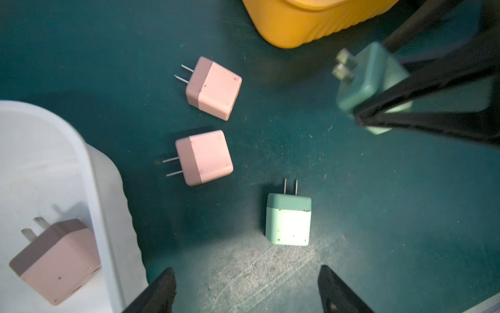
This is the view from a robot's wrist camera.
Measured against the claw, the light green plug at (288, 219) lies right.
Seen from the gripper's frame, the fingertips reach the white box at (89, 162) by moving 9.6 centimeters left, 4.2 centimeters up and 3.4 centimeters forward.
The light green plug at (288, 219) lies ahead of the gripper tips, along the gripper axis, by 6.4 centimeters.
